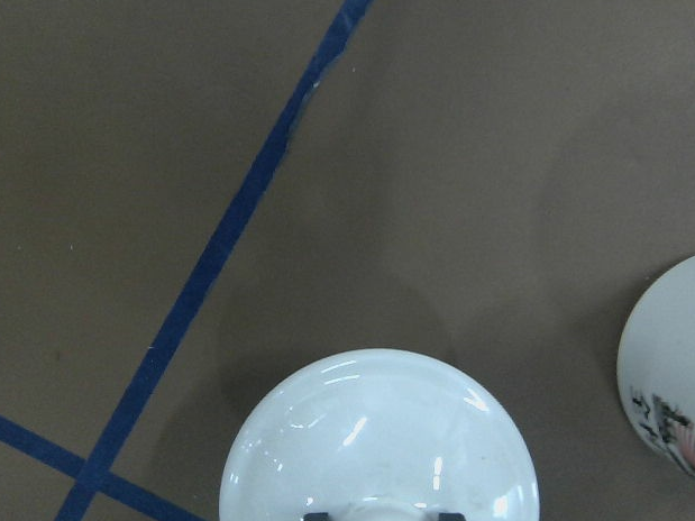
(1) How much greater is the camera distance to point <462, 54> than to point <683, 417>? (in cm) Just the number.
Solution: 3.4
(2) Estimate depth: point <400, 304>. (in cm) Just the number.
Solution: 22.3
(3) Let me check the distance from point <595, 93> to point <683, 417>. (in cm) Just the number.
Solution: 13.1
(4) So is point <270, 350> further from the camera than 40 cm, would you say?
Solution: No.
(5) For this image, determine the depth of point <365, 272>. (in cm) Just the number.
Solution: 22.2
